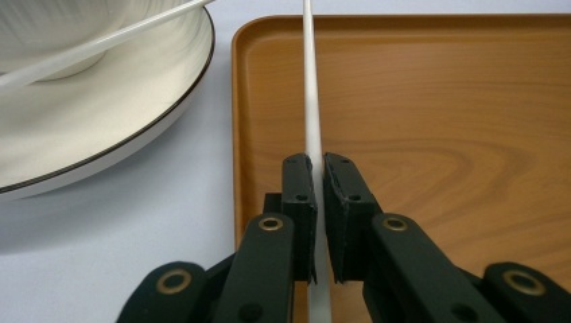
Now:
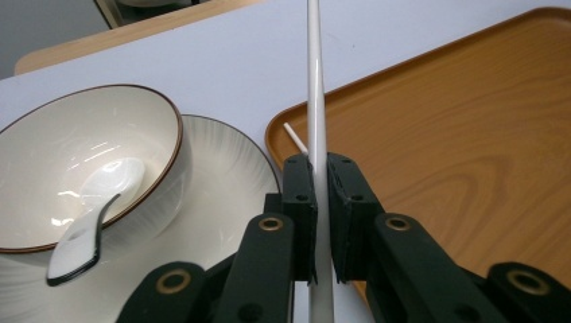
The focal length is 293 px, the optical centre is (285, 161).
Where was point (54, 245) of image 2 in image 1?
out of view
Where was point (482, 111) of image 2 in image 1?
[522, 97]
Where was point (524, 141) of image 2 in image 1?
[562, 147]
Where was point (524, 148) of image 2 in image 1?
[558, 154]
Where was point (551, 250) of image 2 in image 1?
hidden
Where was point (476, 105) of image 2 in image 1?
[516, 89]
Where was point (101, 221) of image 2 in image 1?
out of view
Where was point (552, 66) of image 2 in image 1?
out of view
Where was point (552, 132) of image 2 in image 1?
out of view
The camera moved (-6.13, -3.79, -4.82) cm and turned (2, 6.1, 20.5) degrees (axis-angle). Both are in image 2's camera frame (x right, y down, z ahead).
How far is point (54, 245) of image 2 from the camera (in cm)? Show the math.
Match in image 1: out of view, so can't triangulate
Depth ≈ 12.2 cm
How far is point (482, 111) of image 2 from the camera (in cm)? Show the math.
Match in image 1: (522, 97)
Lens distortion: small
With the camera's turn undone = (522, 97) rotated by (-2, -6.1, -20.5) degrees = (441, 44)
Shift in y = 44 - 111 = -67 px
Pixels from centre = 44 - 161 = -117 px
Depth = (focal length * move down - pixels from centre * move ahead) / shift = (293 * (-3.79) - (-117) * (-4.82)) / (-67) = (-1110.47 - 563.94) / (-67) = -1674.41 / (-67) = 25.0 cm
